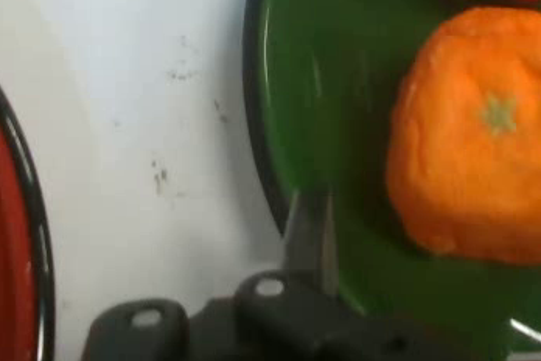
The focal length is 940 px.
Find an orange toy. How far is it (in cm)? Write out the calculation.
Location: (499, 111)
Opposite edges: (480, 257), (514, 9)
Span in pixels = sqrt((514 - 480)**2 + (257 - 9)**2) = 250 px
Actual span ~ 6.3 cm
Depth = focal length * actual span / span in pixels = 940 * 6.3 / 250 = 23.7 cm
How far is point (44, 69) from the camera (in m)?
0.276
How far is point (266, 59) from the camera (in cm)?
24.3
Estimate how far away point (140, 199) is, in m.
0.263
